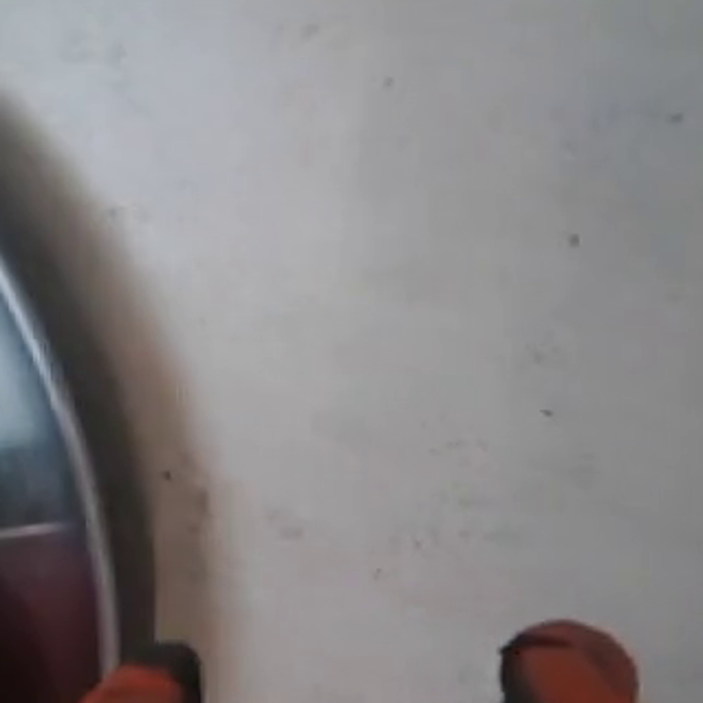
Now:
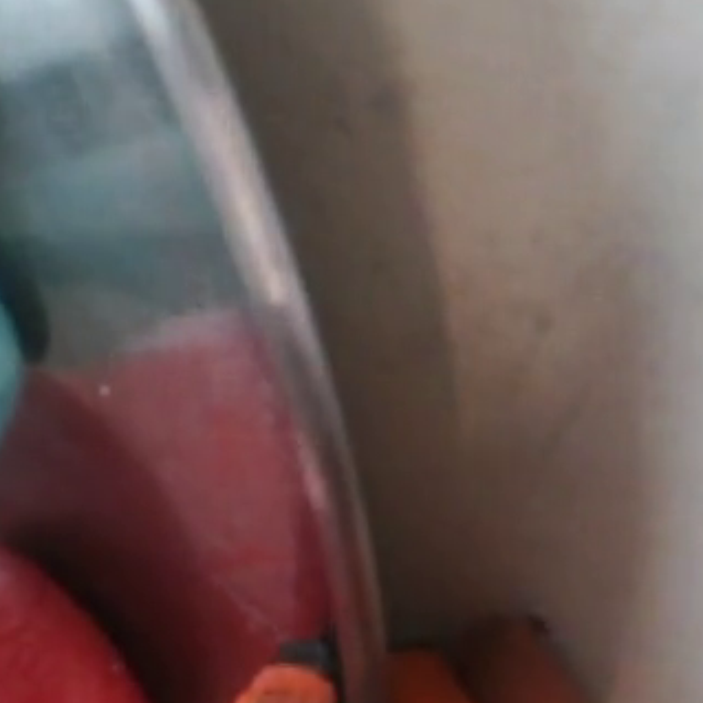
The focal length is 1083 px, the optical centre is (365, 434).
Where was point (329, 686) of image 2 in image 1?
on the gripper
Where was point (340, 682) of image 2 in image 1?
on the gripper
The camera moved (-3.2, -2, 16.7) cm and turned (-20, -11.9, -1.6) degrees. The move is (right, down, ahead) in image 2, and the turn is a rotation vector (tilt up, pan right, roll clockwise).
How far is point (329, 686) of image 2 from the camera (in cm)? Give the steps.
In image 1: it moves with the camera, so can't triangulate
Estimated depth: about 10.4 cm
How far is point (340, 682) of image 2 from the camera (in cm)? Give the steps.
In image 1: it moves with the camera, so can't triangulate
Estimated depth: about 10.5 cm
